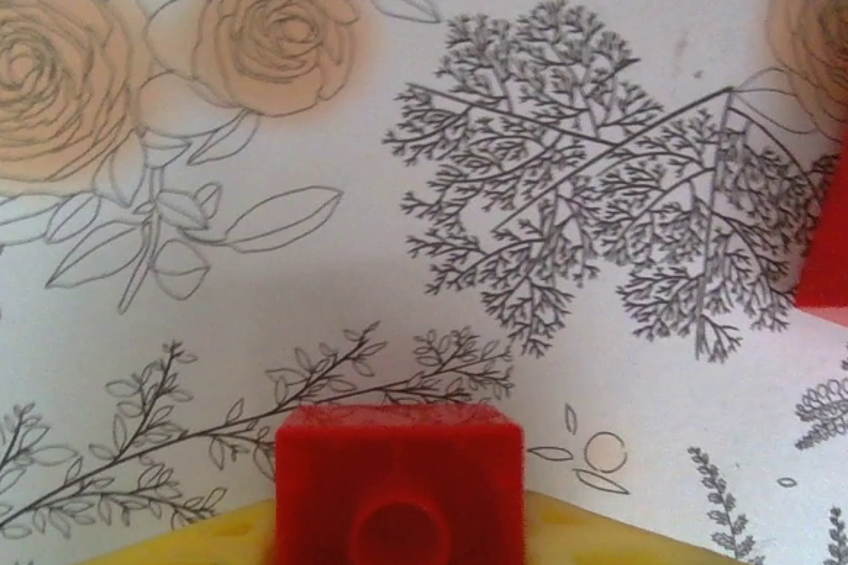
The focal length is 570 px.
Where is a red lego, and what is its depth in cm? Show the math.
Pixel: (399, 559)
Edges: (276, 533), (524, 533)
Apparent span = 524 - 276 = 248 px
Actual span: about 3.2 cm
Depth = focal length * actual span / apparent span = 570 * 3.2 / 248 = 7.4 cm
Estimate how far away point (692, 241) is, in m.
0.099
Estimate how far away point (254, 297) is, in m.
0.095
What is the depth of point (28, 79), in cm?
9.3
